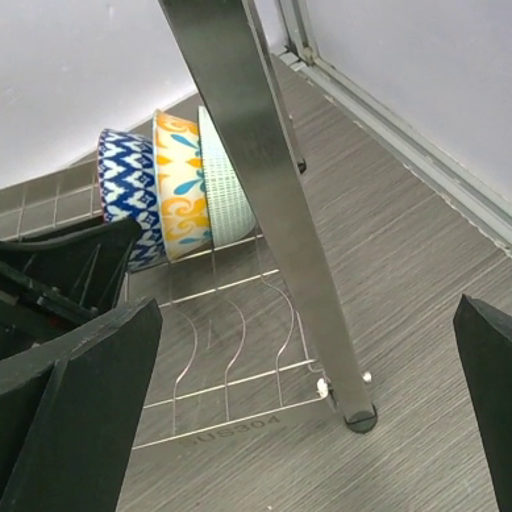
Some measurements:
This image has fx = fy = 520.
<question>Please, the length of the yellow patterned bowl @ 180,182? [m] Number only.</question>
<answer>0.101</answer>
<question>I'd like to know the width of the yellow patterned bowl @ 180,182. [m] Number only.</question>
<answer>0.033</answer>
